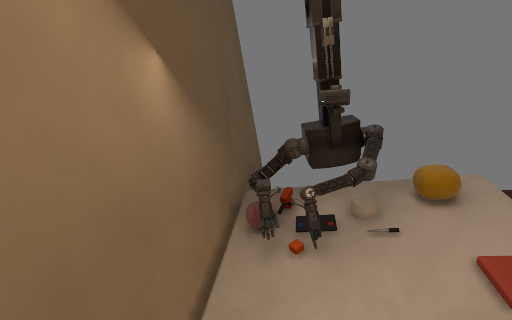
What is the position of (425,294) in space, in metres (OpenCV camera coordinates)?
(0.643, 0.511, 1.039)

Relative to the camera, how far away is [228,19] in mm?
2171

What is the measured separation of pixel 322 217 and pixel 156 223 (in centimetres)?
94.2

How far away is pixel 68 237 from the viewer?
0.617 meters

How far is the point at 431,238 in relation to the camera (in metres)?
1.286

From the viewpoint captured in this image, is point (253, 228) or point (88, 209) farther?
point (253, 228)

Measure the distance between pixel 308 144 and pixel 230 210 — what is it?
64.8 cm

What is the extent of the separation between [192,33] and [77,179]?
105.3 cm

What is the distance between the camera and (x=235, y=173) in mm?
1954

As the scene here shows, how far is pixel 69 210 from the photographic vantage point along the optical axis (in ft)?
2.053

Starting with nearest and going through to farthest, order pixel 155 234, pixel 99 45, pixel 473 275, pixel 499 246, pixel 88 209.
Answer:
pixel 88 209 < pixel 99 45 < pixel 155 234 < pixel 473 275 < pixel 499 246

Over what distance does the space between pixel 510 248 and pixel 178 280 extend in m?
1.385

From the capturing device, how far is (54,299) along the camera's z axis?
0.571 m

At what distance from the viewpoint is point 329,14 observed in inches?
53.86

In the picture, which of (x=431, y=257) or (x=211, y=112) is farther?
(x=211, y=112)

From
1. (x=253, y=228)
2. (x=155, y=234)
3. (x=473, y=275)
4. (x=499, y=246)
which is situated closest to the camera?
(x=155, y=234)

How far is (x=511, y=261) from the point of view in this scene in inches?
41.67

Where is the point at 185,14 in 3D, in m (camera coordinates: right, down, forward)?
(-0.351, -0.725, 1.365)

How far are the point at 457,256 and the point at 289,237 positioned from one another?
0.742 meters

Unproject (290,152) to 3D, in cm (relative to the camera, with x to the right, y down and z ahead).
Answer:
(20.6, -4.5, 163.5)

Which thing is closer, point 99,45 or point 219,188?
point 99,45

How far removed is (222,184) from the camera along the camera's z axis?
5.450 ft

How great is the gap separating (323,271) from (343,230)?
29.9 cm
